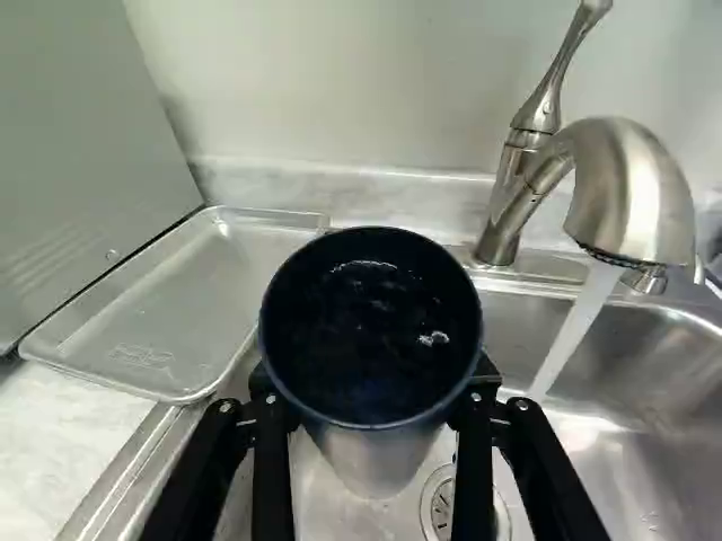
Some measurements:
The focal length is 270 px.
Operator: From the stream near 575,327, how far is point 580,515, in centimetres?
Robot: 9.9 centimeters
Operator: In this picture, how far from the camera is the stream near 575,327, in centimetres?
Robot: 15.1 centimeters
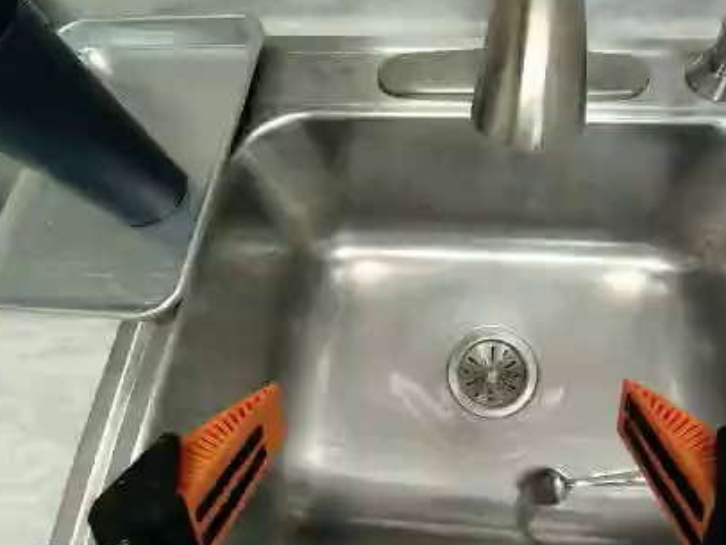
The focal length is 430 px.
Operator: From the tray near 47,240, how far is the spoon near 546,486, in centimetres?
Robot: 55.1 centimeters
Operator: In this picture, how far from the camera is the spoon near 546,486, in centimetres?
Robot: 44.1 centimeters
